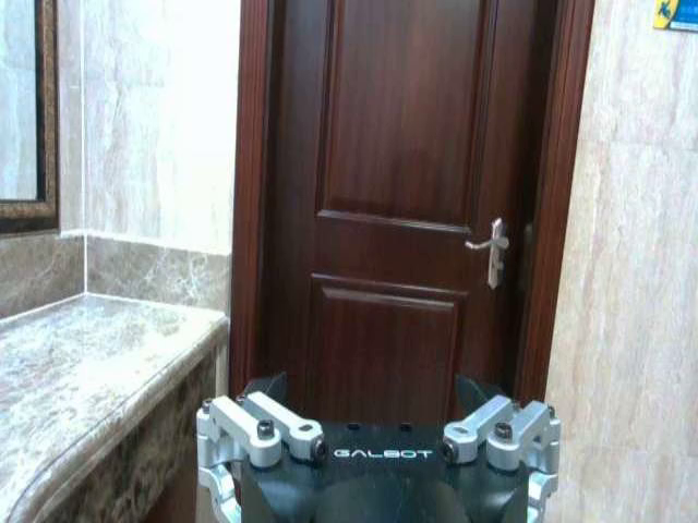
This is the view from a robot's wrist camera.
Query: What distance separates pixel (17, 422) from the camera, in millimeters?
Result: About 415 mm
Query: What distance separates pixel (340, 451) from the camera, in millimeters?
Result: About 127 mm
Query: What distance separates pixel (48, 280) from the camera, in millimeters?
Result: About 769 mm
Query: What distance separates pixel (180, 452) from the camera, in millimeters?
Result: About 730 mm
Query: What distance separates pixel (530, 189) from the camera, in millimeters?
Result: About 909 mm
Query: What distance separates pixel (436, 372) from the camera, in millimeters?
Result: About 997 mm
